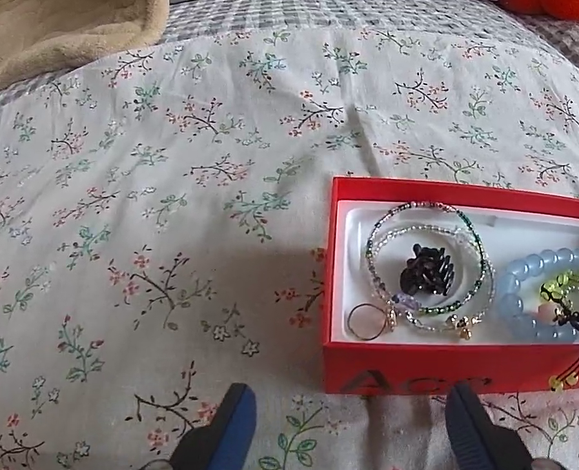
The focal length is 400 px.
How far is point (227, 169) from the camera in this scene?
31.2 centimetres

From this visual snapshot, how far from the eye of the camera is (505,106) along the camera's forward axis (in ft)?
1.152

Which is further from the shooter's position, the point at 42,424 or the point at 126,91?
the point at 126,91

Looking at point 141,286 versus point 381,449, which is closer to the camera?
point 381,449

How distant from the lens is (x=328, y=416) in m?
0.174

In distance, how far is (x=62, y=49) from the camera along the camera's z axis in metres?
0.395

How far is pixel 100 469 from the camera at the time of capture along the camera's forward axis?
15.6 cm

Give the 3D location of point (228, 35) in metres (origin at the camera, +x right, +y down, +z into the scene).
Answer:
(-0.071, -0.216, 0.387)

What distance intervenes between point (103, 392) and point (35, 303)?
0.095 meters

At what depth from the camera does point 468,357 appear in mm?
135

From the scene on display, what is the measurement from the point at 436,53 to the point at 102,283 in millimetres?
375

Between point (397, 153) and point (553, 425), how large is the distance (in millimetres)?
220

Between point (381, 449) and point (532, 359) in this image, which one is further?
point (381, 449)

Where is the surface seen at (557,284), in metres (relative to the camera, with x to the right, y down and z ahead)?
(0.122, 0.019, 0.152)

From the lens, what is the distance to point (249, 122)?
361mm

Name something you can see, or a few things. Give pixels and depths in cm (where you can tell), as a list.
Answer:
- blue bead bracelet (527, 300)
- ring (366, 321)
- red box (495, 381): 15.3 cm

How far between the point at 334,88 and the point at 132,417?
1.066 feet

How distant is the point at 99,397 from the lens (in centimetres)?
18.2
